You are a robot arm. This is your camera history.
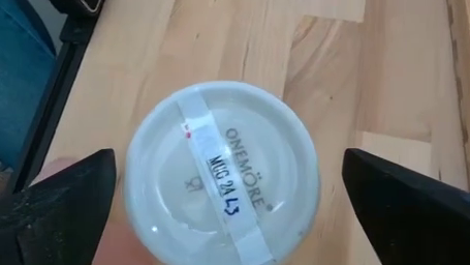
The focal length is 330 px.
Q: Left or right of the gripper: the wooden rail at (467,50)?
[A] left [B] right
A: [B] right
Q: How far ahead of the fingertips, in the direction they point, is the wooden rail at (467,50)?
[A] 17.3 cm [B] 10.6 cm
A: [B] 10.6 cm
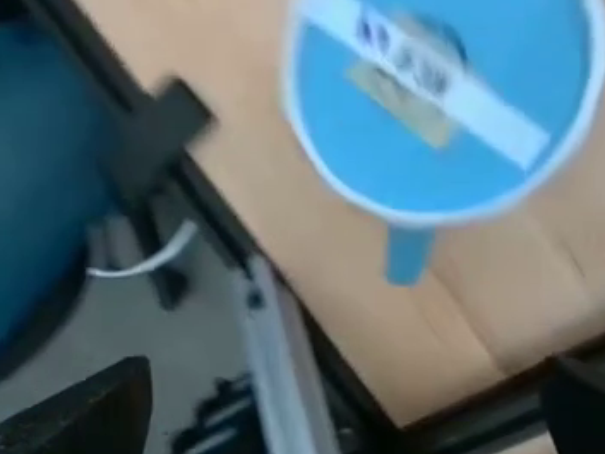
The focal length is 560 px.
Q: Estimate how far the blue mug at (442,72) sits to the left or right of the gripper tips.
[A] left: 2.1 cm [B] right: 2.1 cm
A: [B] right: 2.1 cm
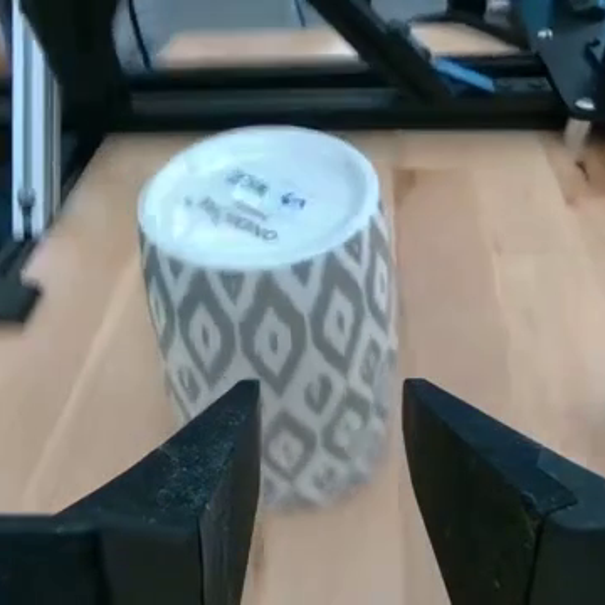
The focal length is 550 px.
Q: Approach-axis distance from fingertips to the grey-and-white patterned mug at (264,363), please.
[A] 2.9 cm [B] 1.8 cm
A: [A] 2.9 cm
